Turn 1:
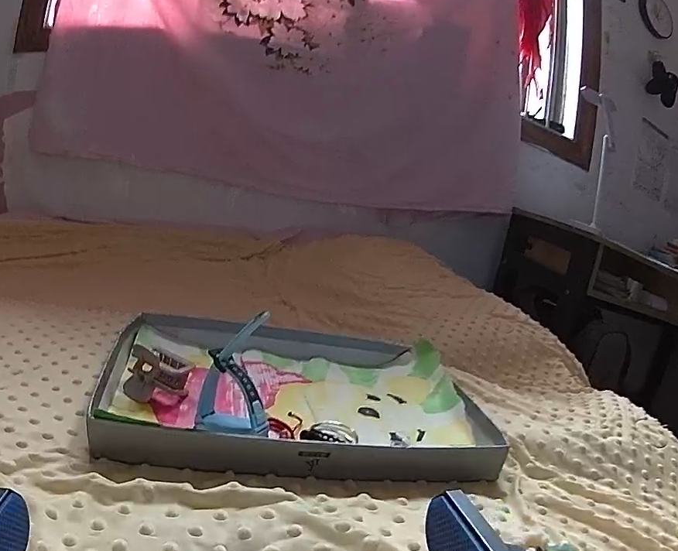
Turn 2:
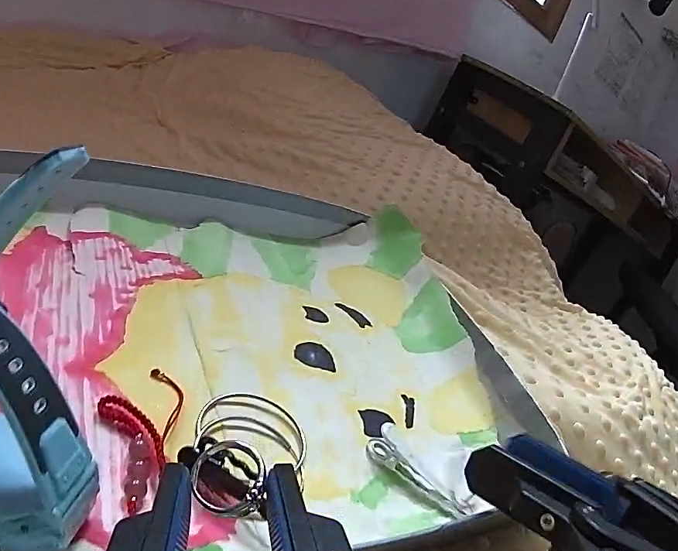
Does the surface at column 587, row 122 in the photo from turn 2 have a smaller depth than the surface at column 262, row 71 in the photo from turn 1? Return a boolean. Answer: false
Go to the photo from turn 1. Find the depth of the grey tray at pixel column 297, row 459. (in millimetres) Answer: ~321 mm
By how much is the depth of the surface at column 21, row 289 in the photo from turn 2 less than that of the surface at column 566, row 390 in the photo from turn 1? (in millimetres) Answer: 474 mm
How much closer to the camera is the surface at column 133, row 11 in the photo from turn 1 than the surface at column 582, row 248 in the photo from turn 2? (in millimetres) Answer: 815 mm
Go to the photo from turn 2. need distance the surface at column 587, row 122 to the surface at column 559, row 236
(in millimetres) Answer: ~779 mm
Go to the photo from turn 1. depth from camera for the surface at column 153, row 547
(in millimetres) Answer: ~223 mm
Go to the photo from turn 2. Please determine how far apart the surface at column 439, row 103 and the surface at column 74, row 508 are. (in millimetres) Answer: ~1249 mm
